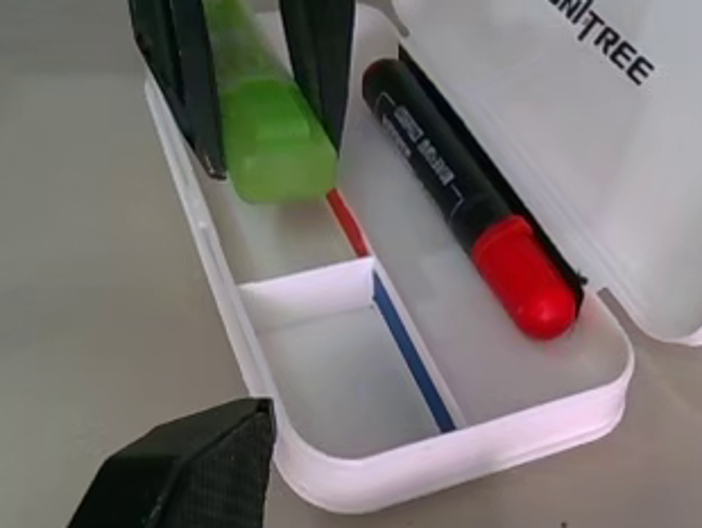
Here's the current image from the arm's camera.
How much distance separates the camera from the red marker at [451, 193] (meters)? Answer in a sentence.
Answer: I'd say 0.254 metres.
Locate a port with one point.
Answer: The camera can't see the port from here.
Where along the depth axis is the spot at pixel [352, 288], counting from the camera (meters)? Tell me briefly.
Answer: Close to 0.236 metres.
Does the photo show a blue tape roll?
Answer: No
